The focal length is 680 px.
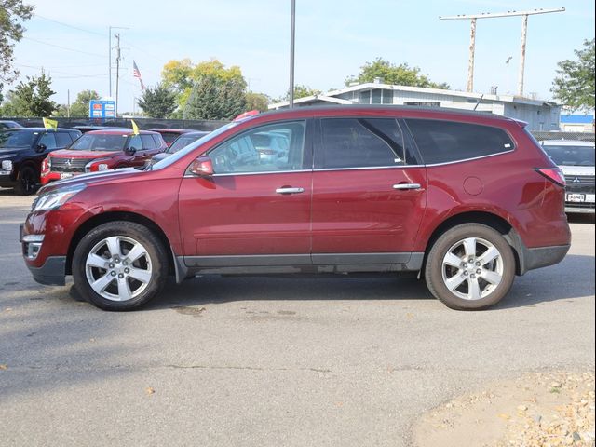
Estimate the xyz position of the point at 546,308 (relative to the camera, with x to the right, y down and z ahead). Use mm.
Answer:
(2383, 818, 6562)

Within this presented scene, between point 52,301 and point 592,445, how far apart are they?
524 centimetres

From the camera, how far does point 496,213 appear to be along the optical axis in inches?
247

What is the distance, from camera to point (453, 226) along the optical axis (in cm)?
637

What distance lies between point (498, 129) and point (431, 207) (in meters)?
1.06

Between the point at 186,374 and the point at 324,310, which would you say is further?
the point at 324,310

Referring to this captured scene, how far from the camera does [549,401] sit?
13.8 ft

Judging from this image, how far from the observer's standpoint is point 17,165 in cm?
1778

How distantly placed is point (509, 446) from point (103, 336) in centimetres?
333

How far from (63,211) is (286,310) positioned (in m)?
2.22

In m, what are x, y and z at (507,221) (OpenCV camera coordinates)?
(1.93, -0.02, 6.31)

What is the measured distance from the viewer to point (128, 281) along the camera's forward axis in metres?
6.26

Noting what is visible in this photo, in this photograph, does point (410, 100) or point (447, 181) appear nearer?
point (447, 181)

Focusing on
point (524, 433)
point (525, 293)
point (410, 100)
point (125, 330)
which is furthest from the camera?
point (410, 100)

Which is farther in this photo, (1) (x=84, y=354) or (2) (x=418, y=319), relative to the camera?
(2) (x=418, y=319)

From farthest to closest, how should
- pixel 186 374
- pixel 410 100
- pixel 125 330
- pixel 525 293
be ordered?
pixel 410 100
pixel 525 293
pixel 125 330
pixel 186 374

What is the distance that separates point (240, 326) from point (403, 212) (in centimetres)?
180

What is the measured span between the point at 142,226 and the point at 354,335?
2173 millimetres

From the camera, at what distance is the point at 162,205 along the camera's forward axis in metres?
6.15

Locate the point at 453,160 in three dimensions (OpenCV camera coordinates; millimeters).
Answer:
(1450, -588, 6391)

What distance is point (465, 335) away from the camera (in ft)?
18.5

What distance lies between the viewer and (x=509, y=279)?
20.7 ft

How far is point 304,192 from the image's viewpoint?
20.3 ft
